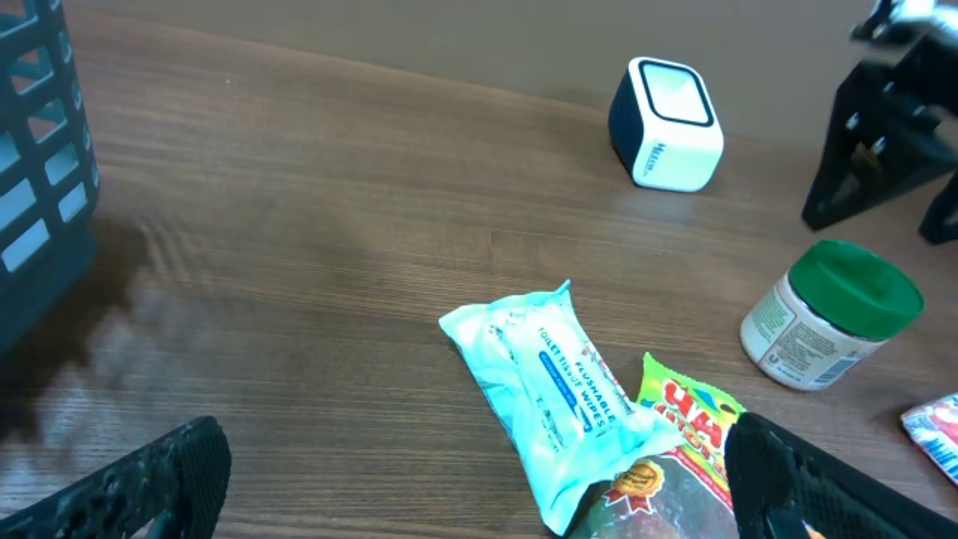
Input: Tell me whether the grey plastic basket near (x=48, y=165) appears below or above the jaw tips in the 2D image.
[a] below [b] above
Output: b
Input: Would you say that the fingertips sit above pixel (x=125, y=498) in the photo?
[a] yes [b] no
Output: a
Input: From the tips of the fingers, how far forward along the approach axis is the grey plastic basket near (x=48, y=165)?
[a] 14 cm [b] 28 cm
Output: a
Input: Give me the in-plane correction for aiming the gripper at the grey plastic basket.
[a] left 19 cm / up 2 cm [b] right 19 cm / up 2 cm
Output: a
